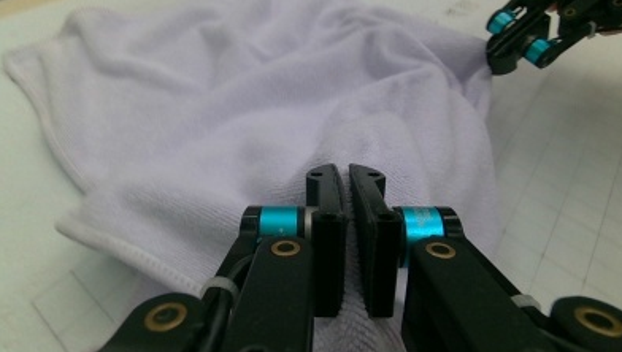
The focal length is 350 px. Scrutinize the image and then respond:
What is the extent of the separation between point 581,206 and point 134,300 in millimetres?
276

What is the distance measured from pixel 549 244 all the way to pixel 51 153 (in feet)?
1.03

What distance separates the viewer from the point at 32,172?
20.6 centimetres

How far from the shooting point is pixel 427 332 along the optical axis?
6.8 cm

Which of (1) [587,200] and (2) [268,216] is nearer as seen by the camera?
(2) [268,216]

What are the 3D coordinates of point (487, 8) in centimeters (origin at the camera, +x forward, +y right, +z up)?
(39.8, 20.5, 19.4)

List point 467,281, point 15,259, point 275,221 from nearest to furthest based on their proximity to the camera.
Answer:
point 467,281, point 275,221, point 15,259

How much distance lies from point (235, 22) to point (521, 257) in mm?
289

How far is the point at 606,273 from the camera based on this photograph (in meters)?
0.20

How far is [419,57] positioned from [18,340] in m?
0.28

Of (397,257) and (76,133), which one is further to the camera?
(76,133)

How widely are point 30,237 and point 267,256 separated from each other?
0.591 ft

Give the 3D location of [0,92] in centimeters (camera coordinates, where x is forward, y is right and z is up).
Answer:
(24.6, -22.4, 6.0)

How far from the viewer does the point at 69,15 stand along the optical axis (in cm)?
30.9

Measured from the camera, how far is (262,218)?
8.7 cm

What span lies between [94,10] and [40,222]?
230 millimetres

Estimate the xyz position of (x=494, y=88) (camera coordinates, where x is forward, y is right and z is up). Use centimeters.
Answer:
(30.0, 16.0, 7.7)

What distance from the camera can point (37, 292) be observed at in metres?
0.17

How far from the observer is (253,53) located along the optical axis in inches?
11.08

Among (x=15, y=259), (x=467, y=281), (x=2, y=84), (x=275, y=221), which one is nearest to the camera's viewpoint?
(x=467, y=281)

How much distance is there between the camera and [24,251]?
17.7cm

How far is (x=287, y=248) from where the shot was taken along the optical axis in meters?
0.07

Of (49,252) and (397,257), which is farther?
(49,252)
